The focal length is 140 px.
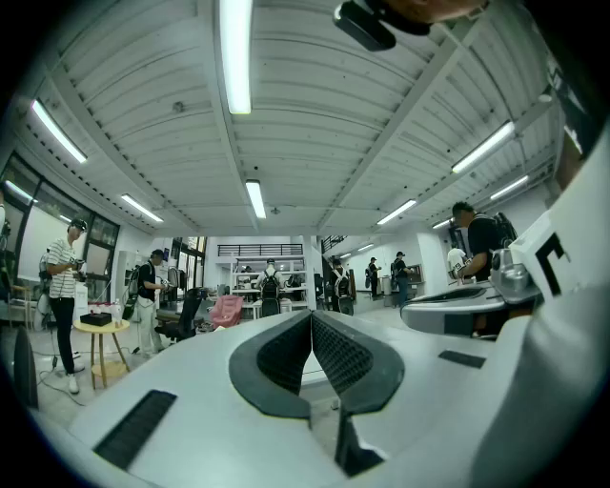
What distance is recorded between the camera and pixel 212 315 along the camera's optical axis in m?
2.429

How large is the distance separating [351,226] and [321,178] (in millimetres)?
2643

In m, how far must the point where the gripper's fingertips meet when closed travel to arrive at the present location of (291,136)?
1.963

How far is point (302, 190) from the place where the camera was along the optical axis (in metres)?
2.629

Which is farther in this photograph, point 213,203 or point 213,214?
point 213,214

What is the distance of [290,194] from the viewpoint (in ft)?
9.061

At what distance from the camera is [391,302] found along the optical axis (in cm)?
449.0

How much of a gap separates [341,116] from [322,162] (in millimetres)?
748

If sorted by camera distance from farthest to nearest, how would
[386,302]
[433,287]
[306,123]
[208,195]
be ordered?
[386,302], [433,287], [208,195], [306,123]

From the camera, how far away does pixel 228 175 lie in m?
2.026

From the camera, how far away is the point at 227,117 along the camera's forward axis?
41.38 inches

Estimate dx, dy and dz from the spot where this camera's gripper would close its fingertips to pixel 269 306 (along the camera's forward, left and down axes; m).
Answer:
(2.237, 0.709, 1.091)

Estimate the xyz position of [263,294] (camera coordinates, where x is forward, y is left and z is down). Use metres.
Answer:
(2.389, 0.807, 0.932)

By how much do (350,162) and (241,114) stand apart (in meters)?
1.605

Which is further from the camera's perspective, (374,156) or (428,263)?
(428,263)

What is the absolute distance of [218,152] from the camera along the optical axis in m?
1.571

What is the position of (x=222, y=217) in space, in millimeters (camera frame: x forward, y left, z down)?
(3396, 2263, -620)

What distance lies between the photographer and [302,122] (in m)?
1.353

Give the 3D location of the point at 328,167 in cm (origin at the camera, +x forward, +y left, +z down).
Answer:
(209.4, -30.0, -116.6)

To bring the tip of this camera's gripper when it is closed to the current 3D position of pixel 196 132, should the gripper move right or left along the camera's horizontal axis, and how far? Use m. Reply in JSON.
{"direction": "left", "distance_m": 1.349}

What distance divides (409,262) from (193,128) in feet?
20.460

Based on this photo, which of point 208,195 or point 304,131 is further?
point 208,195

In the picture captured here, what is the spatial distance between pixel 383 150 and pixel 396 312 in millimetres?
4014

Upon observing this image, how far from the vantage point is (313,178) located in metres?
2.333

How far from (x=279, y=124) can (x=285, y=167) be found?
711 mm

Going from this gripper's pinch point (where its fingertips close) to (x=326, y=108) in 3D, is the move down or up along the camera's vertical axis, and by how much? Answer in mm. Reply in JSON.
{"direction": "up", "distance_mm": 1470}

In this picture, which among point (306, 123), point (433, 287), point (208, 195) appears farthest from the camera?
point (433, 287)
